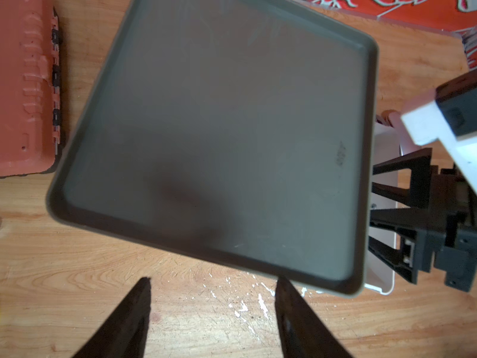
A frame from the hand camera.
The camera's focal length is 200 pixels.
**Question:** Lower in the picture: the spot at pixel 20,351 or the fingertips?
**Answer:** In the picture, the spot at pixel 20,351 appears lower than the fingertips.

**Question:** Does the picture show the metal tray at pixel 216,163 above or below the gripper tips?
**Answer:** The metal tray at pixel 216,163 appears above the gripper tips in the picture.

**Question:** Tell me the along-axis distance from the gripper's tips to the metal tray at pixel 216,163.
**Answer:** Roughly 0.062 metres ahead of the tips.

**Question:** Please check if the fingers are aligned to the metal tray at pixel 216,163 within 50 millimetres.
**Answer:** Yes.

